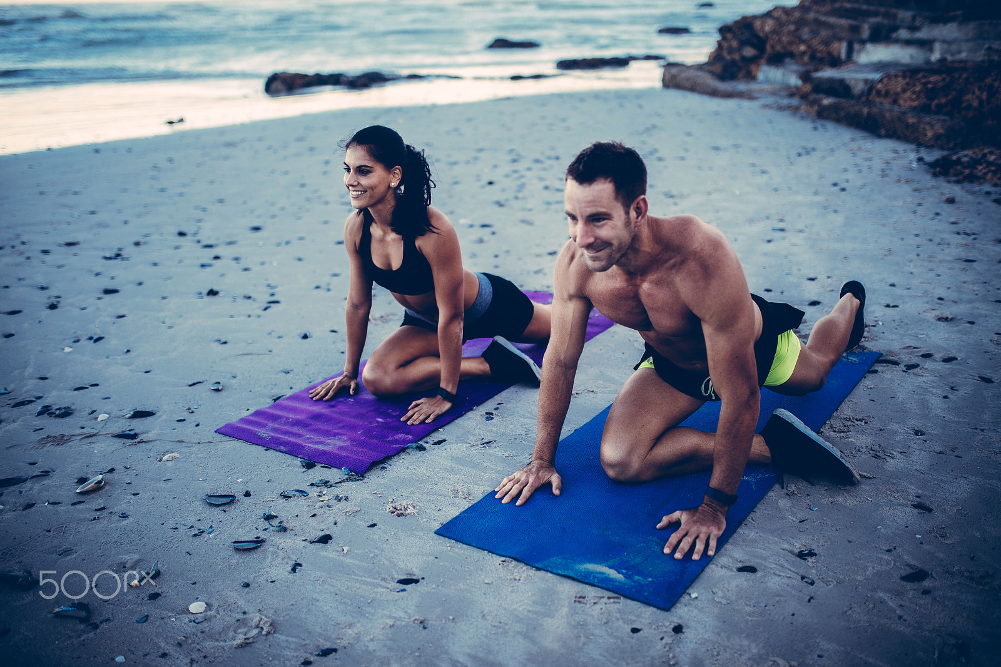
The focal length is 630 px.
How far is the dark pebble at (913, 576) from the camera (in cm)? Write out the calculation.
Edge pixels: (900, 577), (929, 575)
Physical size: about 11.4 cm
Size in pixels = sqrt((929 - 900)^2 + (577 - 575)^2) = 29 px
Distance from the camera = focal length * physical size / size in pixels = 630 * 11.4 / 29 = 247.7 cm
